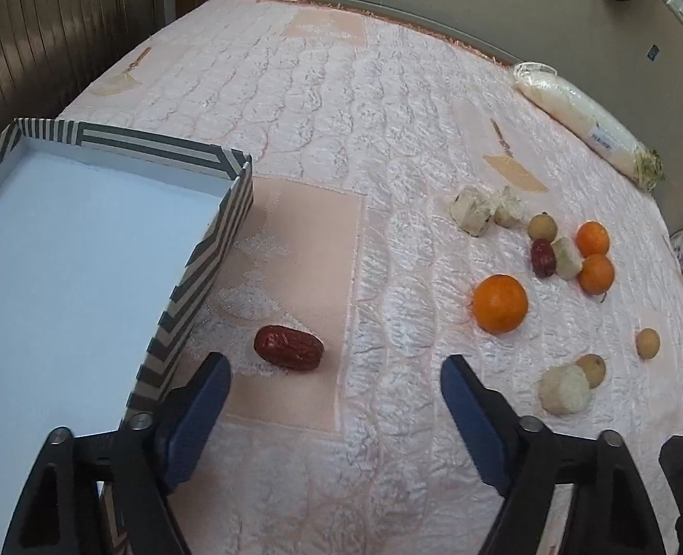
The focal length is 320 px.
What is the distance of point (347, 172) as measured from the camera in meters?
0.195

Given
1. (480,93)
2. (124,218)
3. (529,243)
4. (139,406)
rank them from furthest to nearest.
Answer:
(480,93) > (529,243) > (124,218) > (139,406)

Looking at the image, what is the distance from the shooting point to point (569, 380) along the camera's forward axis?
0.143 meters

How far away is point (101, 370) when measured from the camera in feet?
0.363

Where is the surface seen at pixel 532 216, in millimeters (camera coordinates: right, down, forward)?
(157, -50, 224)

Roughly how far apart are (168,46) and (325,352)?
1.198 ft

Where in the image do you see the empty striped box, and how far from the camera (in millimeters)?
(204,247), 115 millimeters

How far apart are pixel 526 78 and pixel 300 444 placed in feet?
1.604

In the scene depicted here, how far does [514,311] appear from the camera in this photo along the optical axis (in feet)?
0.485

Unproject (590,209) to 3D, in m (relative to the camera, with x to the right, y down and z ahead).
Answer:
(0.273, -0.075, 0.264)

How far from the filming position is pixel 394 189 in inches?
7.74

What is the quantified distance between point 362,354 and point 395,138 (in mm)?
164

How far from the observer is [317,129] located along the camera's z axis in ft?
0.691

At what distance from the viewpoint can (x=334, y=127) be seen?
21.5 centimetres

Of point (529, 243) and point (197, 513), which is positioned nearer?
point (197, 513)

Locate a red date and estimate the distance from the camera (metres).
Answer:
(289, 347), 0.124 metres

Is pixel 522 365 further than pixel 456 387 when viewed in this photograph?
Yes

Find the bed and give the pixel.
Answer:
(339, 123)

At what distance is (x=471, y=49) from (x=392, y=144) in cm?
39.4

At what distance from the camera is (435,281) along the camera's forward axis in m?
0.171
